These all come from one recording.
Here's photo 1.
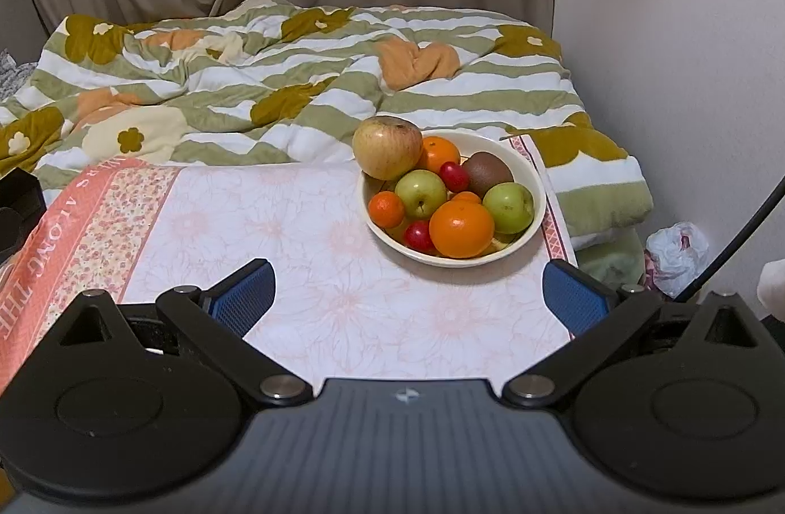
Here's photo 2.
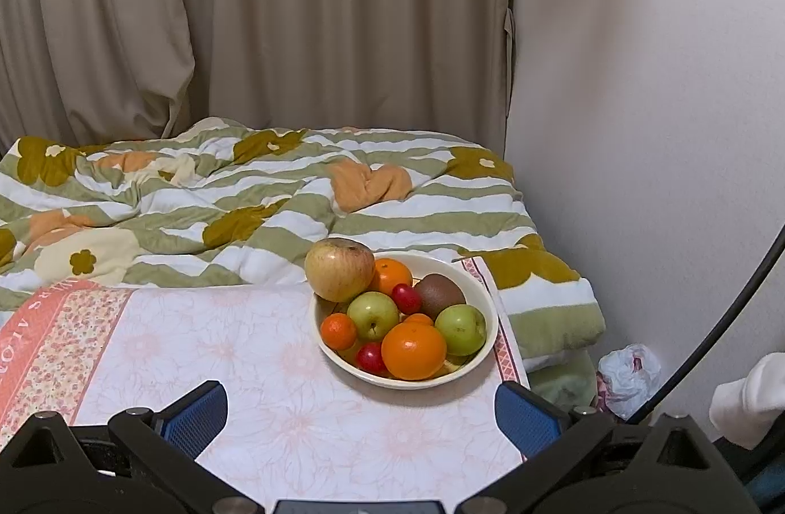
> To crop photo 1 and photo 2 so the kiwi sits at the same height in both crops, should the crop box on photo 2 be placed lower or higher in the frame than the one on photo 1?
lower
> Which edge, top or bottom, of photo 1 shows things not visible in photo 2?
bottom
